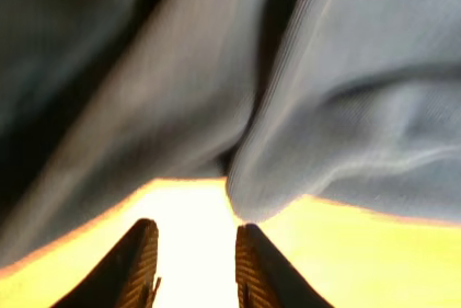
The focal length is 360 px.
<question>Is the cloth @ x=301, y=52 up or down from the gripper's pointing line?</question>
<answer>up</answer>
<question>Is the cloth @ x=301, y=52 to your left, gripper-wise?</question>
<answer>no</answer>
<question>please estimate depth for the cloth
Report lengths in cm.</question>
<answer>14.8</answer>
